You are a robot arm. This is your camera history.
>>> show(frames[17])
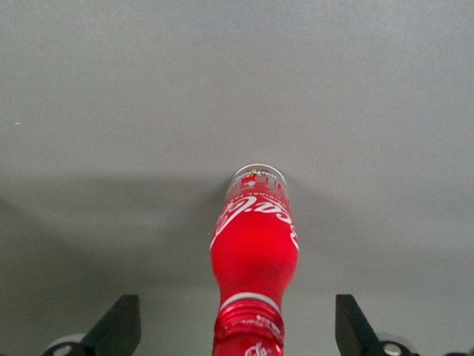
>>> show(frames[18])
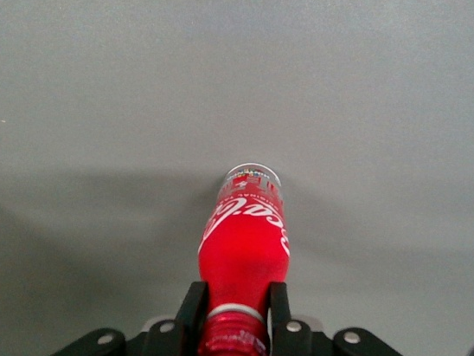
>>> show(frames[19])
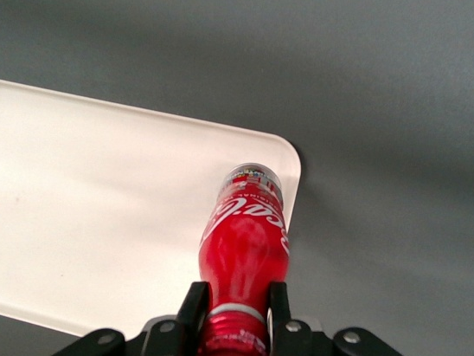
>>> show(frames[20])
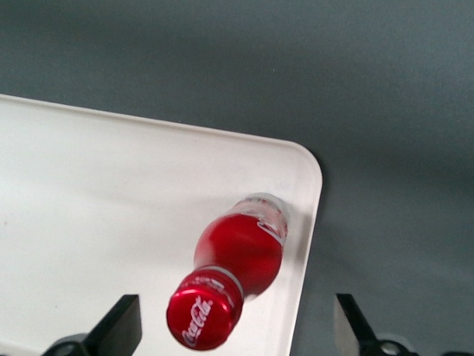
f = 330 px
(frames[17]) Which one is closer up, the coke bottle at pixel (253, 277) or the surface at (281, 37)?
the coke bottle at pixel (253, 277)
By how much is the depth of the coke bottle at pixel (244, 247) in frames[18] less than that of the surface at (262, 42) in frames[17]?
0.101m
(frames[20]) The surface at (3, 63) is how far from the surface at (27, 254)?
~0.189m
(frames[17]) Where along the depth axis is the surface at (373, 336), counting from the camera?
~0.102m
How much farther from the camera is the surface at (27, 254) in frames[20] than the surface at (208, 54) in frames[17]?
0.079m
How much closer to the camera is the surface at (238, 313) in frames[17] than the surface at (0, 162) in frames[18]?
0.173m
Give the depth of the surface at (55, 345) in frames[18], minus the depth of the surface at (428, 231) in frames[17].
0.047m
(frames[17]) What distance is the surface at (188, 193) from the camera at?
~0.302m
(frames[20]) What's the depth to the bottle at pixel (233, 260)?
~0.171m
